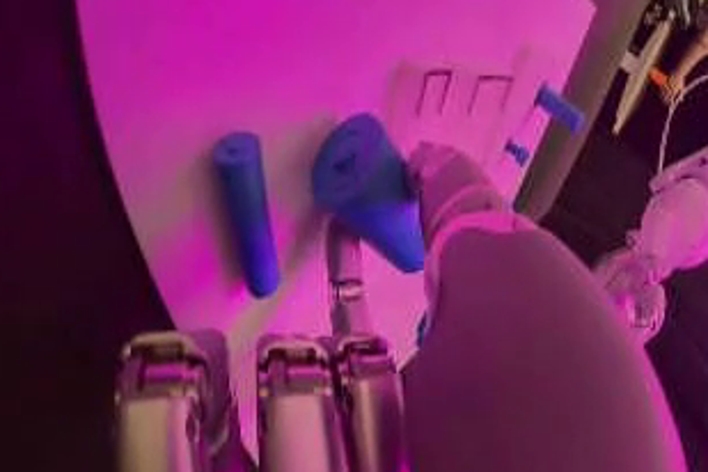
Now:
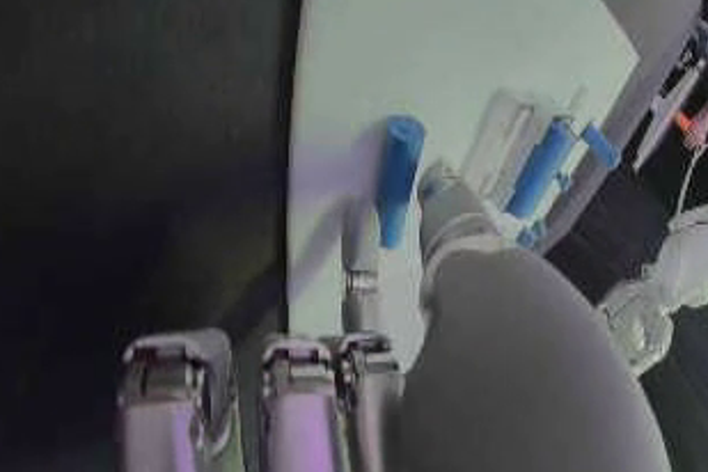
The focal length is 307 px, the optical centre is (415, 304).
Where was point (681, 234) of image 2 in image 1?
[665, 192]
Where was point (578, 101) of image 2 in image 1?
[521, 67]
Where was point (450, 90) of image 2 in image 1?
[327, 87]
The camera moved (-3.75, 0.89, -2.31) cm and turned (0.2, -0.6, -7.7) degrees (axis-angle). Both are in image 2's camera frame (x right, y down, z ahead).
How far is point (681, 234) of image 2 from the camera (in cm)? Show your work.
Same point in image 1: (665, 192)
Lens distortion: too large to triangulate
Depth by eye ≈ 34.3 cm
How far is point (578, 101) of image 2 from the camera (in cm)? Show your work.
Same point in image 1: (521, 67)
Lens distortion: too large to triangulate
Depth by eye ≈ 20.9 cm
